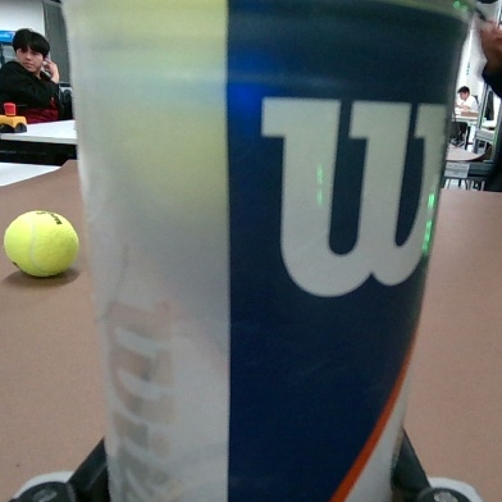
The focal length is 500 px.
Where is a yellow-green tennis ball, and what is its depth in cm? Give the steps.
Location: (40, 241)
Edges: (40, 211), (40, 275)
Apparent span = 275 - 211 = 64 px
Physical span ≈ 6.3 cm
Distance = focal length * physical span / apparent span = 500 * 6.3 / 64 = 49.2 cm
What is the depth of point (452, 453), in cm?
28.9
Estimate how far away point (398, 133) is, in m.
0.074
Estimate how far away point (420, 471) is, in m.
0.126
